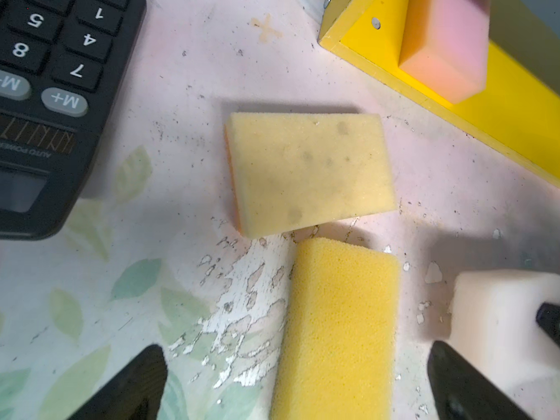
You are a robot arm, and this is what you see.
If a photographer sorted just the calculator at pixel [21, 20] and the pink sponge at pixel [444, 39] into near and far layers, would the pink sponge at pixel [444, 39] go in the background or the foreground?
[1] the background [2] the foreground
[1]

In 'the calculator at pixel [21, 20] is ___ the camera than the pink sponge at pixel [444, 39]', which phrase, closer to or farther from, would make the sentence wrong?
[1] farther from [2] closer to
[1]

In a left-right mirrored copy of the photo, which side of the pink sponge at pixel [444, 39] is the yellow sponge at pixel [336, 361] on, left or right?
[1] right [2] left
[1]

Would moving the gripper right in the camera's view bring it closer to the calculator at pixel [21, 20]?
[1] no [2] yes
[1]

Of the right or left border of the picture, which does the calculator at pixel [21, 20] sit away from?
[1] right [2] left
[1]

Approaching the pink sponge at pixel [444, 39] to sweep it over to the yellow sponge at pixel [336, 361]: come at it from the left or right, in camera terms?
[1] right [2] left
[1]

